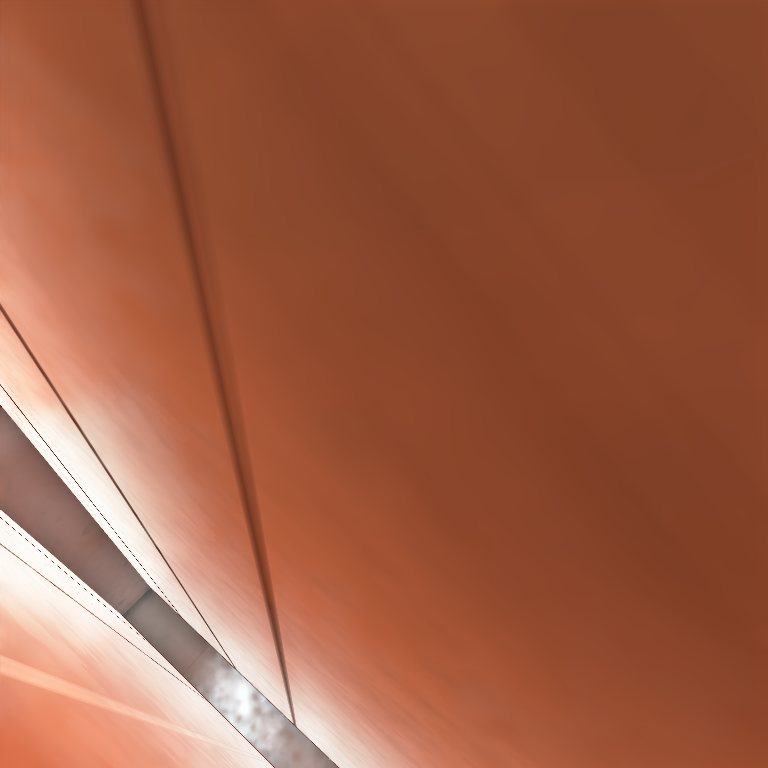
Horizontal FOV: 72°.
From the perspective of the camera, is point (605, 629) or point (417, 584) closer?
point (605, 629)

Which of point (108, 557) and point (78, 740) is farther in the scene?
point (108, 557)

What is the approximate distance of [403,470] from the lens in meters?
0.141

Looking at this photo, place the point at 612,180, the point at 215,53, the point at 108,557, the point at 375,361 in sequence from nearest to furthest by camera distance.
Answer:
the point at 612,180 < the point at 215,53 < the point at 375,361 < the point at 108,557

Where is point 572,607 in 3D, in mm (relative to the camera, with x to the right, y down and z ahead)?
(47, 56, 132)

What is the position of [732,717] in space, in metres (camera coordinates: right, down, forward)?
(0.078, 0.075, 0.119)

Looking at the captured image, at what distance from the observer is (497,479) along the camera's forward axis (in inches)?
4.61

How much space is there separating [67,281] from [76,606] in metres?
0.474

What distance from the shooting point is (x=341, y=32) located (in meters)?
0.073

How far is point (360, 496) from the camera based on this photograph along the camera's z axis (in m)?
0.170

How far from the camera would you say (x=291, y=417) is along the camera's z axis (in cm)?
16.5

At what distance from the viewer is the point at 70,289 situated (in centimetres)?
22.3

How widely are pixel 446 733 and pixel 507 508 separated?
26.3 cm

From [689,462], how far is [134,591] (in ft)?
5.602

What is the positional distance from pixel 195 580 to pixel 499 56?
69.8 cm

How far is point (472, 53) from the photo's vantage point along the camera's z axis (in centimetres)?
6.4

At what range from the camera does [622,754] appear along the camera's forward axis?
0.171 meters

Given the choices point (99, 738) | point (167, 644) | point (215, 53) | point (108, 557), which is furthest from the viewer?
point (167, 644)

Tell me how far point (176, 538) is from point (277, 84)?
1.665 feet

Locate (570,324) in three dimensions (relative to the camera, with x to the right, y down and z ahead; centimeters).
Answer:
(2.8, -0.9, 8.0)

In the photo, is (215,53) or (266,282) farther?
(266,282)

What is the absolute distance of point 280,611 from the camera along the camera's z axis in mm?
407

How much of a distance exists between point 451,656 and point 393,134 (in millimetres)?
204
